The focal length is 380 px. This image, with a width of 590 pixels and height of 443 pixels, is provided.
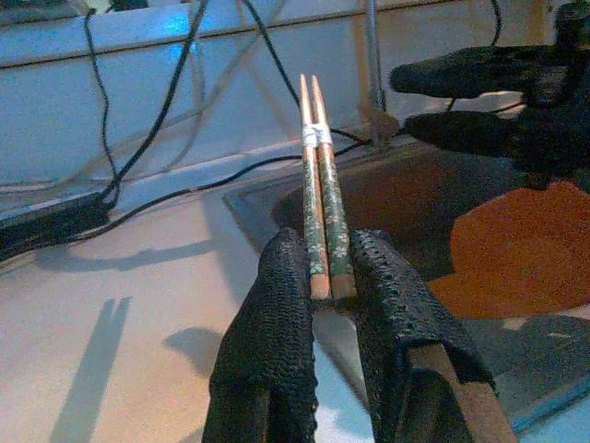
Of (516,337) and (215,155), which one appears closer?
(516,337)

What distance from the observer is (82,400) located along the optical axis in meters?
0.197

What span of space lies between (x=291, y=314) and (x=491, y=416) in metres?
0.035

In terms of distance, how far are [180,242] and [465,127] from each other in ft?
0.952

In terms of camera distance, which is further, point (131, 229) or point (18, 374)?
point (131, 229)

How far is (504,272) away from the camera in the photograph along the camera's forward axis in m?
0.496

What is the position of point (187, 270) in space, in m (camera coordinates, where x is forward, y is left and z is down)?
(0.322, 0.096, 0.042)

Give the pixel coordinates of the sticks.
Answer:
(317, 185)

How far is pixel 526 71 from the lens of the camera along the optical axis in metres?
0.177

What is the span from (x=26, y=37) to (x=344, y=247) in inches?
19.86

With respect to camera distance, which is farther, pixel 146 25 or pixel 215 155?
pixel 215 155

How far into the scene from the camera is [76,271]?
1.184ft

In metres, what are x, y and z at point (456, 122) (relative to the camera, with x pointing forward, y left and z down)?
(0.213, -0.091, -0.058)

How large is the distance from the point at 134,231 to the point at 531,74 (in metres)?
0.409

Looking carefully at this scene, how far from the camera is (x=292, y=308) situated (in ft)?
0.224

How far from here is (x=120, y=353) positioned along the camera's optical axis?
0.228m

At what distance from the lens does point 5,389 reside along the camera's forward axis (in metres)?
0.217

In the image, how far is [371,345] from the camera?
0.239ft
